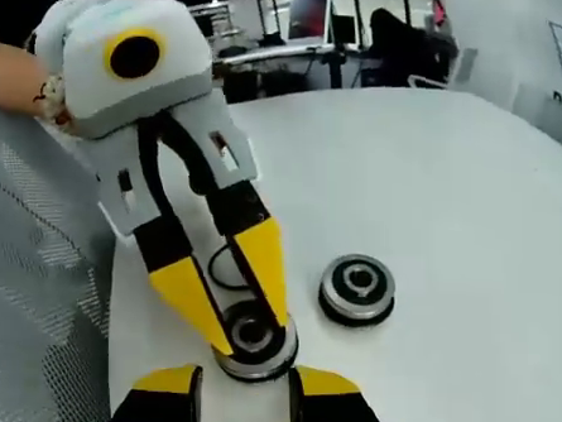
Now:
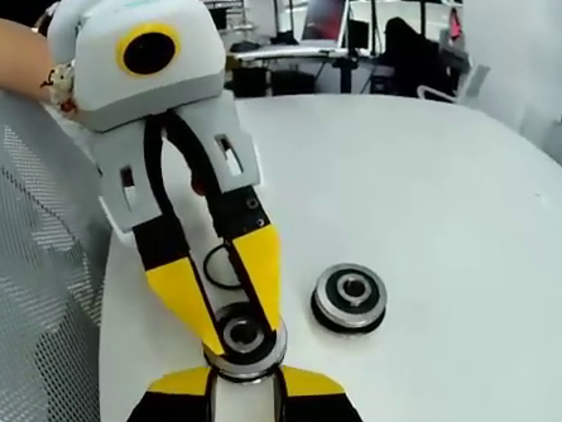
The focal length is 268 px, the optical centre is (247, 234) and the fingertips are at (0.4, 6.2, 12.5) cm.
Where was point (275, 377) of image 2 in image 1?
[288, 376]
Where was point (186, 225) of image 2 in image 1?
[188, 227]
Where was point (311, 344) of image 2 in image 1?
[321, 339]
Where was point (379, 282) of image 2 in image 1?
[386, 271]
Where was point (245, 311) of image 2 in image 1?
[253, 309]
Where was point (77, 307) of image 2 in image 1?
[86, 321]
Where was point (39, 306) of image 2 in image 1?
[46, 319]
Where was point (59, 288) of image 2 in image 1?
[66, 301]
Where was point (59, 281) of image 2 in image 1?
[66, 295]
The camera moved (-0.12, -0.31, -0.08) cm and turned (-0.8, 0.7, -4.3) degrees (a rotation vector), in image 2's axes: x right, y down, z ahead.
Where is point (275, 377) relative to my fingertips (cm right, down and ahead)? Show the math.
Same point in image 1: (288, 376)
Lens distortion: too large to triangulate
Depth ≈ 11.2 cm
Right of the camera ≈ 1.3 cm
Down from the camera ≈ 6.7 cm
From the fingertips = (right, down, depth) − fingertips = (1.3, 6.7, 11.2) − (0.4, 6.2, 12.5) = (0.9, 0.5, -1.3) cm
Between the fingers? yes
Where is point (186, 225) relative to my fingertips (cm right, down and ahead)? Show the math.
Same point in image 1: (188, 227)
Lens distortion: small
Corrected for the turn = (188, 227) rotated by (0.8, -0.7, 4.3) degrees = (185, 219)
Shift in y = 219 − 225 = -6 px, too small to triangulate
Depth ≈ 21.6 cm
Right of the camera = (x − centre x) × depth / focal length = (186 − 247) × 21.6 / 268 = -4.9 cm
Down from the camera = (y − centre y) × depth / focal length = (225 − 234) × 21.6 / 268 = -0.7 cm
From the fingertips = (right, down, depth) − fingertips = (-4.9, -0.7, 21.6) − (0.4, 6.2, 12.5) = (-5.3, -6.9, 9.1) cm
Between the fingers? no
